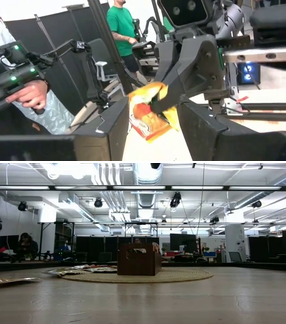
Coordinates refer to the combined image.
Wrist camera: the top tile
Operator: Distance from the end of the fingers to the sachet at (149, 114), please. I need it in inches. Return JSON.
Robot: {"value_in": 0.6}
